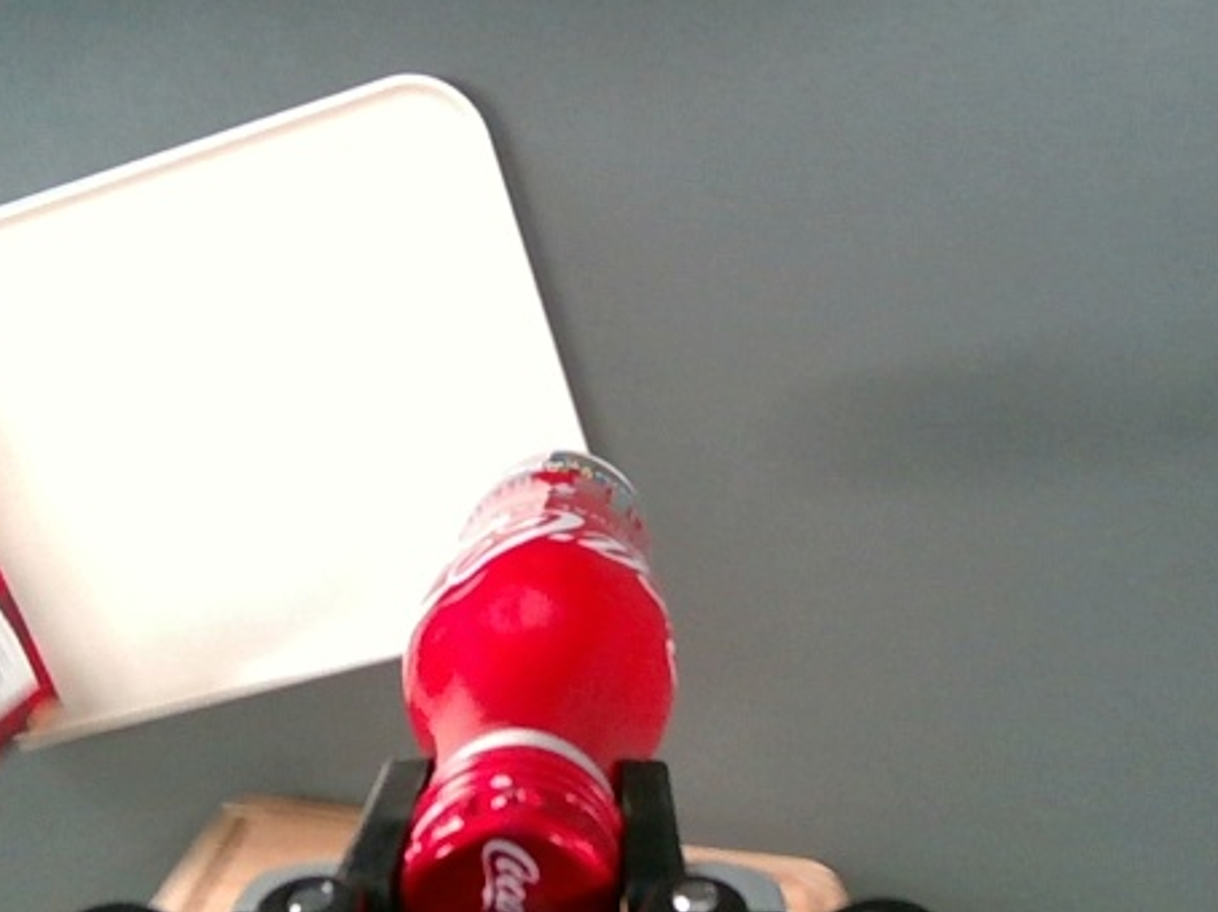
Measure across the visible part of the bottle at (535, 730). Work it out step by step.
Physical span ≈ 4.0 cm
Endpoints: (414, 730), (663, 730)
Span in the image = 663 − 414 = 249 px
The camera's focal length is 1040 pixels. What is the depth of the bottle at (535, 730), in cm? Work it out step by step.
Depth = focal length × physical span / span in the image = 1040 × 4.0 / 249 = 16.7 cm
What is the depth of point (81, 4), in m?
0.445
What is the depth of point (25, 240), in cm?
47.4
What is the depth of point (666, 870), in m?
0.117
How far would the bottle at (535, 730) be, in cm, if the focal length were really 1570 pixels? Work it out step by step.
Depth = focal length × physical span / span in the image = 1570 × 4.0 / 249 = 25.2 cm
